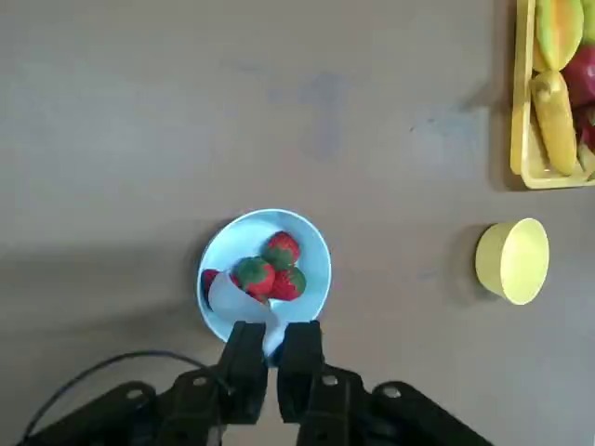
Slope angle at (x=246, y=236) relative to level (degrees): 6
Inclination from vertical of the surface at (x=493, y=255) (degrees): 18
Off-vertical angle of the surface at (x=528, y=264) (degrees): 50
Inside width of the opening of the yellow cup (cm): 11
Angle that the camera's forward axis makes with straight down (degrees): 29
